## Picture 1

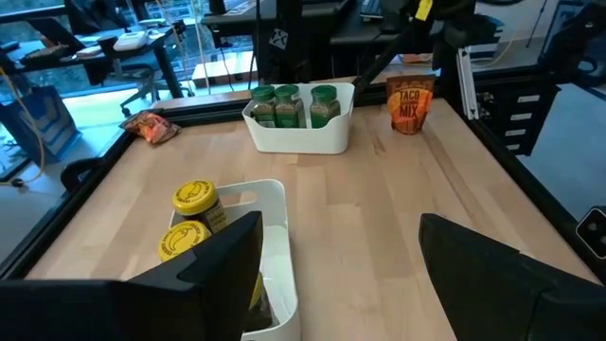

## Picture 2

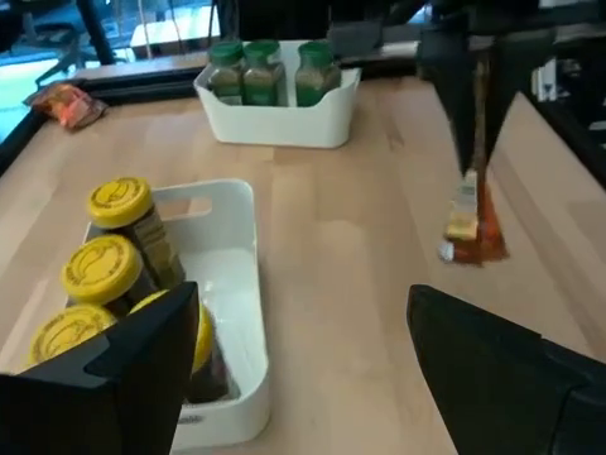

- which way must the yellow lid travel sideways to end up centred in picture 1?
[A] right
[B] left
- [A] right
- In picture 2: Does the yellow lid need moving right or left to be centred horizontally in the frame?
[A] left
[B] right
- [B] right
